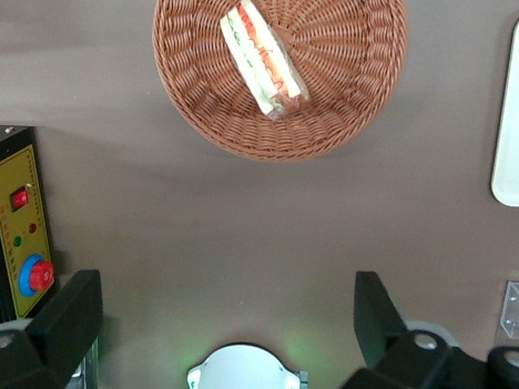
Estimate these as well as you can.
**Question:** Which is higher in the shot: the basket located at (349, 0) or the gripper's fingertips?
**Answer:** the basket located at (349, 0)

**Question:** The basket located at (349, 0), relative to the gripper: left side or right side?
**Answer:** right

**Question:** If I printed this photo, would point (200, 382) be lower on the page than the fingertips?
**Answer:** yes

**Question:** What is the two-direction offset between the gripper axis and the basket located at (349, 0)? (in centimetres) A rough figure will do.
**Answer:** right: 12 cm / up: 16 cm

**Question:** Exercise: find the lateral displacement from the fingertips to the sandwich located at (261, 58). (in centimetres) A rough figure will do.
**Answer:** right: 1 cm

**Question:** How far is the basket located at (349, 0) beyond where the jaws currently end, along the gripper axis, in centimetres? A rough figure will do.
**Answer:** 38 cm

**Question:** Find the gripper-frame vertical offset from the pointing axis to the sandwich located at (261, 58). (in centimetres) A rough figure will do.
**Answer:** up: 9 cm

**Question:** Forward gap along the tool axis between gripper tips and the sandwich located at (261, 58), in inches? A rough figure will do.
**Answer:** 13 in

